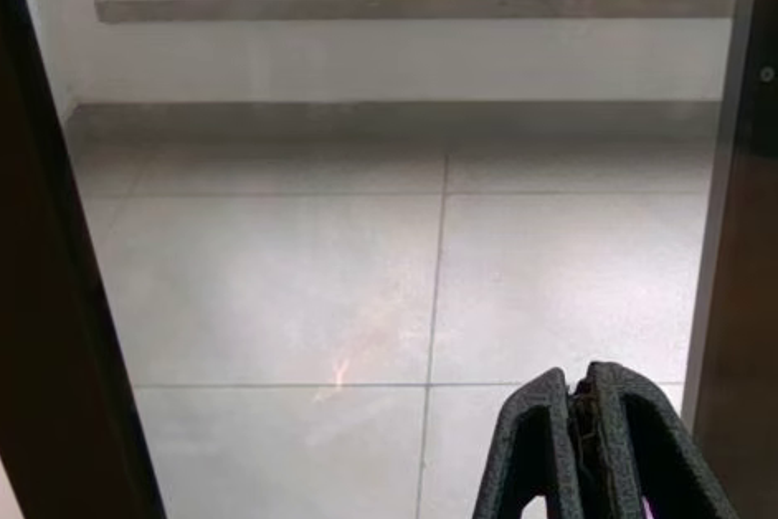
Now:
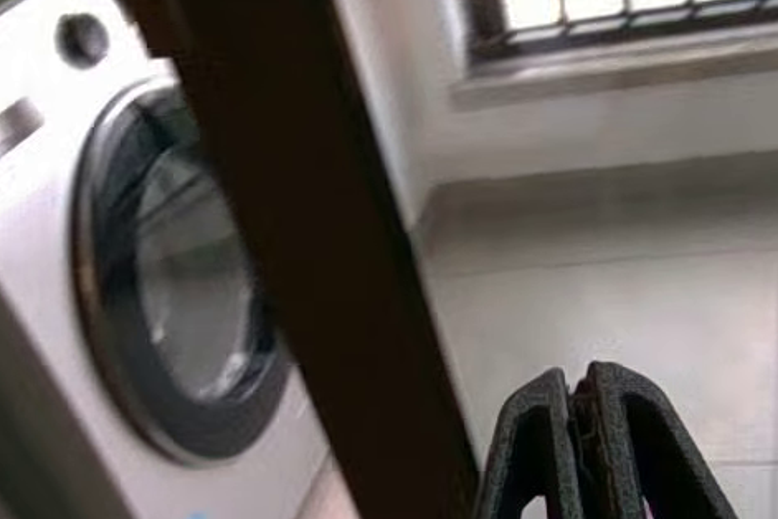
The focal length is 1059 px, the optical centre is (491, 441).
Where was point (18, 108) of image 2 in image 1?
out of view
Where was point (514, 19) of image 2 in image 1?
out of view
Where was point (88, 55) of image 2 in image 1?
out of view
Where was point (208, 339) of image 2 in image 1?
out of view
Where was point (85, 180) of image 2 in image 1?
out of view
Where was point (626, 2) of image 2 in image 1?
out of view
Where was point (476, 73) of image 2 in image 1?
out of view
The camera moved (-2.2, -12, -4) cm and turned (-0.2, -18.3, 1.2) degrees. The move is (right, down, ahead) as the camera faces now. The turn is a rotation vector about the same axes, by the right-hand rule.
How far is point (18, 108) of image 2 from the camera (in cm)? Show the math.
Match in image 1: out of view, so can't triangulate
Depth ≈ 107.1 cm
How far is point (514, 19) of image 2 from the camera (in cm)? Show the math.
Match in image 1: out of view, so can't triangulate
Depth ≈ 217.9 cm
